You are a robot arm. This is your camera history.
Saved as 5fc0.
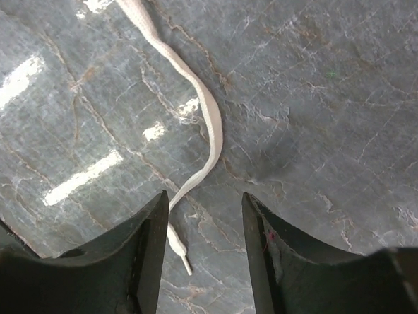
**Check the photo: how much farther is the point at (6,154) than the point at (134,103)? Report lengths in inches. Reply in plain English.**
The depth gap between the point at (134,103) and the farther point at (6,154) is 1.3 inches.

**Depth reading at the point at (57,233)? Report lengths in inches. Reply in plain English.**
Seen from the camera, the point at (57,233) lies at a depth of 8.3 inches.

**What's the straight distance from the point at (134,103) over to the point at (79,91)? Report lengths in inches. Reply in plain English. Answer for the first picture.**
Measured in 3D, the distance from the point at (134,103) to the point at (79,91) is 1.3 inches.

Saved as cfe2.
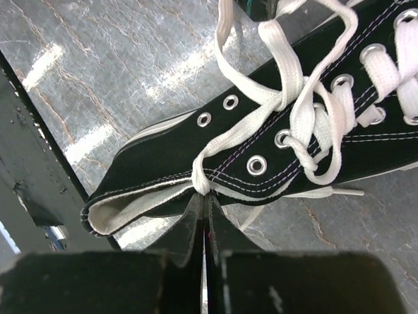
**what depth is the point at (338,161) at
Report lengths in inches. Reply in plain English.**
In this image, the depth of the point at (338,161) is roughly 4.5 inches.

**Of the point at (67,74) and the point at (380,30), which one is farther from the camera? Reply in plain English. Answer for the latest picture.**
In terms of distance to the camera, between the point at (380,30) and the point at (67,74) the larger belongs to the point at (67,74).

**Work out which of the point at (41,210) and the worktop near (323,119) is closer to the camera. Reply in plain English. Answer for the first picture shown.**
In the comparison between the point at (41,210) and the worktop near (323,119), the closer to the camera is the worktop near (323,119).

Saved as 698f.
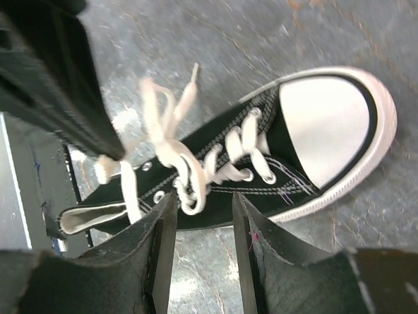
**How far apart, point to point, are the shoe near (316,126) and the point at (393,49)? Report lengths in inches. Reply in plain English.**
The real-world distance between the shoe near (316,126) and the point at (393,49) is approximately 3.1 inches.

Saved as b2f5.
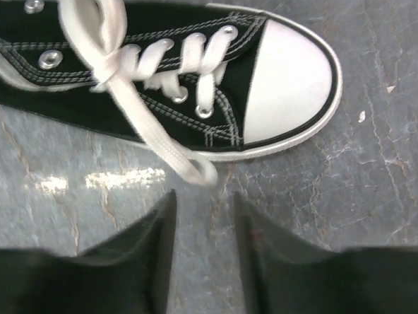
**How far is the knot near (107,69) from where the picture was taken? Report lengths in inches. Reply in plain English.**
Looking through the camera, the knot near (107,69) is about 4.7 inches away.

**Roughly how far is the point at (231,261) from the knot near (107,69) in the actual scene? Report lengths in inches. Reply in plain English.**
Between the point at (231,261) and the knot near (107,69), the distance is 6.1 inches.

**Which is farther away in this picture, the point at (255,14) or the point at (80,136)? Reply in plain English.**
Of the point at (255,14) and the point at (80,136), the one with the larger depth is the point at (80,136).

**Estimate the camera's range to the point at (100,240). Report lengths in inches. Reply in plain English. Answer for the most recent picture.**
The distance from the camera to the point at (100,240) is 7.8 inches.

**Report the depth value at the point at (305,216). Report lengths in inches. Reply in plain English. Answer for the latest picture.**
The z-distance from the camera to the point at (305,216) is 8.0 inches.

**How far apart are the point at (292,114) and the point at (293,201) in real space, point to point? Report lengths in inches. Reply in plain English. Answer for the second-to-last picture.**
The 3D distance between the point at (292,114) and the point at (293,201) comes to 2.2 inches.

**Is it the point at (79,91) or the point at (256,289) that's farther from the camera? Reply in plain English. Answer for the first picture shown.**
As for the point at (79,91) and the point at (256,289), the farther away is the point at (79,91).

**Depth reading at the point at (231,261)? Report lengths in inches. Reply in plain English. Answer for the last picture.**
The range from the camera to the point at (231,261) is 8.0 inches.

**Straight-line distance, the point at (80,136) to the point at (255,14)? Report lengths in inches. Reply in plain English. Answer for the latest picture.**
The vector from the point at (80,136) to the point at (255,14) has a length of 5.3 inches.

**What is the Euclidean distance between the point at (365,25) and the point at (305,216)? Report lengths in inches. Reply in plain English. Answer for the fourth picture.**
Going straight from the point at (365,25) to the point at (305,216) covers 5.4 inches.

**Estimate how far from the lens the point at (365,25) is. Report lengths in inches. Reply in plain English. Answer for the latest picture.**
In camera coordinates, the point at (365,25) has a depth of 7.3 inches.

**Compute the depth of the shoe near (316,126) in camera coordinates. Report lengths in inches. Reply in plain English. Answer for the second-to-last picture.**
The distance between the camera and the shoe near (316,126) comes out to 6.3 inches.

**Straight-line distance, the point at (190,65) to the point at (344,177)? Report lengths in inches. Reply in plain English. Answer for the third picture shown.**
The distance from the point at (190,65) to the point at (344,177) is 6.5 inches.

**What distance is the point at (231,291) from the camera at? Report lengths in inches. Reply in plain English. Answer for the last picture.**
The photo places the point at (231,291) at a depth of 8.2 inches.

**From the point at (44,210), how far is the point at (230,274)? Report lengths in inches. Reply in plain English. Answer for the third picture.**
Taking depth into account, the point at (44,210) and the point at (230,274) are 10.6 inches apart.

